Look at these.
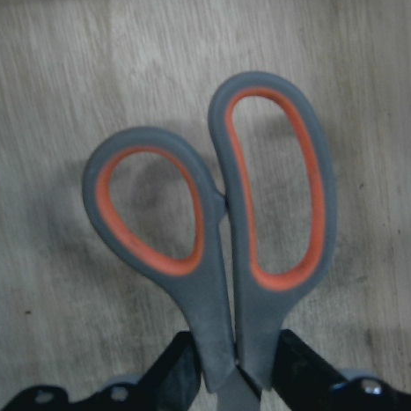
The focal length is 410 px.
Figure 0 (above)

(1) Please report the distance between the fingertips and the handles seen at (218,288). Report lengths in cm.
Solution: 4.1 cm
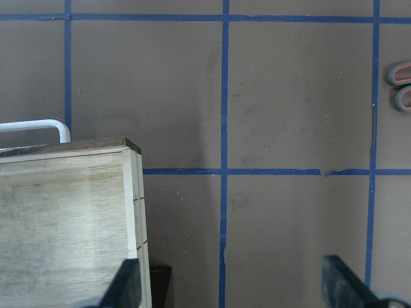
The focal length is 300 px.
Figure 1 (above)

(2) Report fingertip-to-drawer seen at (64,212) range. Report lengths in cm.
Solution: 27.5 cm
